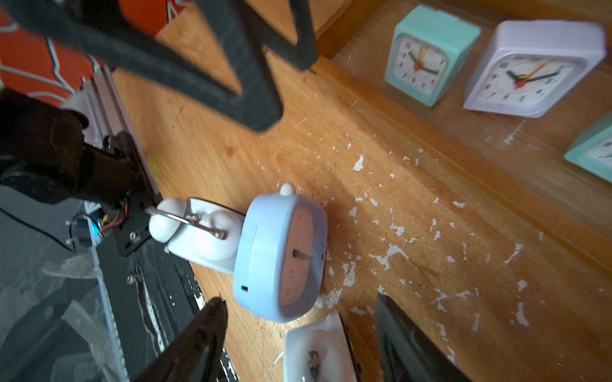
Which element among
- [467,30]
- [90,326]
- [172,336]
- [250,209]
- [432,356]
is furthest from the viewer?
[90,326]

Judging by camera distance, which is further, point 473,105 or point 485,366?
point 473,105

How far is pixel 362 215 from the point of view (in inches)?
8.98

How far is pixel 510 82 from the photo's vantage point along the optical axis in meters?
0.177

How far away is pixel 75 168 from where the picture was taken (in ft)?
0.798

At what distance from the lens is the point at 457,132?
22.5cm

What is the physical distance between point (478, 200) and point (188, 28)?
0.540 meters

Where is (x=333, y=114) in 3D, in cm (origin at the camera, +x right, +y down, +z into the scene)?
(4.4, -8.6, 27.5)

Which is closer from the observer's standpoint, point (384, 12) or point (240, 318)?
point (240, 318)

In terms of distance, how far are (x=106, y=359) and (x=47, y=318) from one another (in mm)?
131

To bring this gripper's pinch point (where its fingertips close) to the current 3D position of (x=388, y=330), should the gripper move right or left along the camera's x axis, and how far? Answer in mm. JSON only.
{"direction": "right", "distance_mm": 35}

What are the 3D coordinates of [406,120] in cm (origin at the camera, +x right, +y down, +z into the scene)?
(11.0, -6.3, 22.1)

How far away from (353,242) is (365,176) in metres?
0.069

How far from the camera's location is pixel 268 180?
0.271 metres

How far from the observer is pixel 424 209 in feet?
0.702

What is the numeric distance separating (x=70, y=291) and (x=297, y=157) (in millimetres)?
368

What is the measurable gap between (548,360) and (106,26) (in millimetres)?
310

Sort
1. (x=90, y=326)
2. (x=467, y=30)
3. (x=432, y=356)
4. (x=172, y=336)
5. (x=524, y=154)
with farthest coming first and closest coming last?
(x=90, y=326) > (x=172, y=336) > (x=524, y=154) > (x=467, y=30) > (x=432, y=356)

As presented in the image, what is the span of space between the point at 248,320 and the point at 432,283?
186 millimetres

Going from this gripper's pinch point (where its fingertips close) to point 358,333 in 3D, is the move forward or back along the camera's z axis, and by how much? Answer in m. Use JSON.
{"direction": "forward", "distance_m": 0.102}

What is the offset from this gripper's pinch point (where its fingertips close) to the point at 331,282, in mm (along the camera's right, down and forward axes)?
(31, 40, 121)

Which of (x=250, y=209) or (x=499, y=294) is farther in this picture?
(x=499, y=294)

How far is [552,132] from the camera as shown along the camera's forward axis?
0.202 metres

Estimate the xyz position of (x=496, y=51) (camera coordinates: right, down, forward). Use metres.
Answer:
(0.150, -0.096, 0.162)

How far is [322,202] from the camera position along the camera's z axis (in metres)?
0.244

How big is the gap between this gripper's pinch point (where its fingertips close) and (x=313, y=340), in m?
0.045

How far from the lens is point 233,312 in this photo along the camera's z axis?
0.767ft
